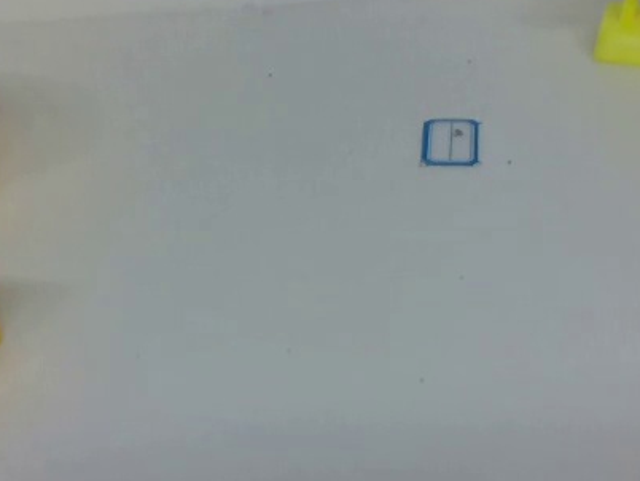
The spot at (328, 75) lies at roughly 0.540 m from the camera.
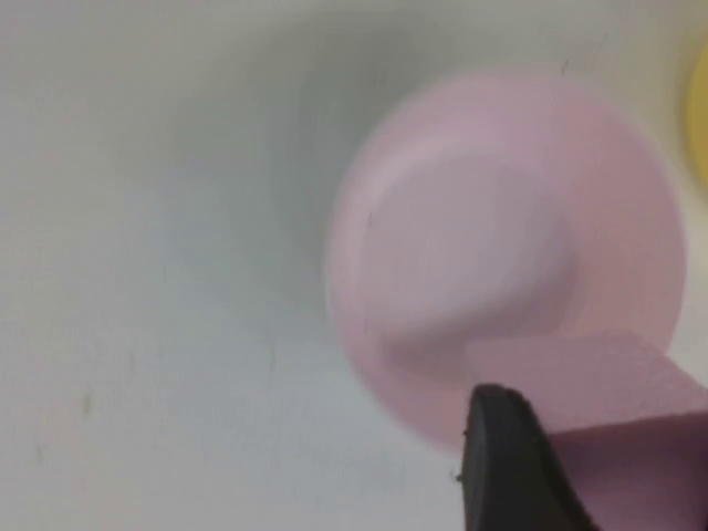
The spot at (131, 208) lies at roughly 0.293 m from the camera.
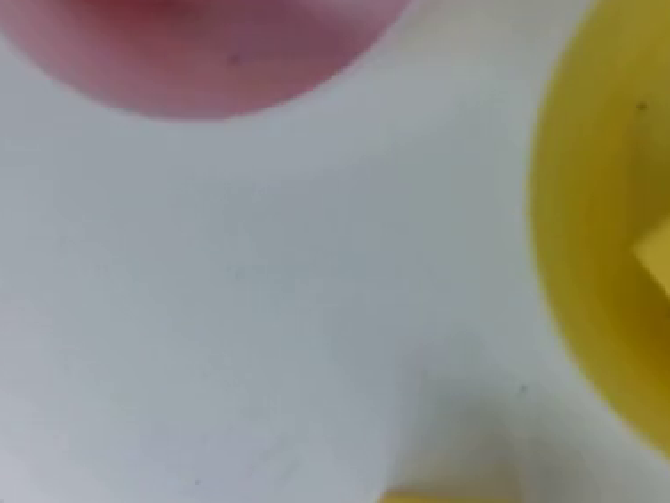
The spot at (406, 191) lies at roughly 0.266 m from the camera.
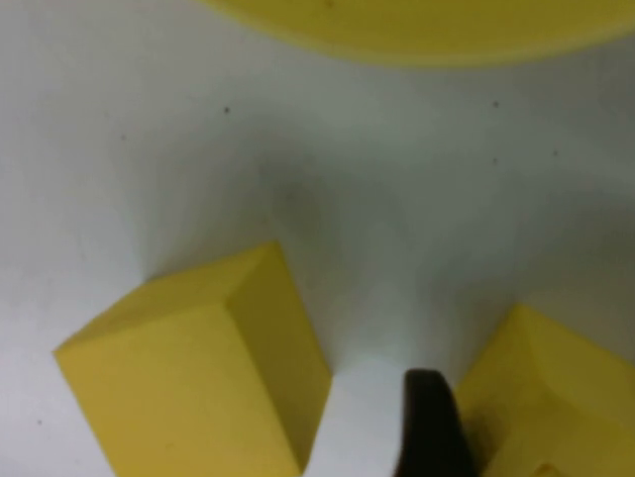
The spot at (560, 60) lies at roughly 0.115 m from the camera.
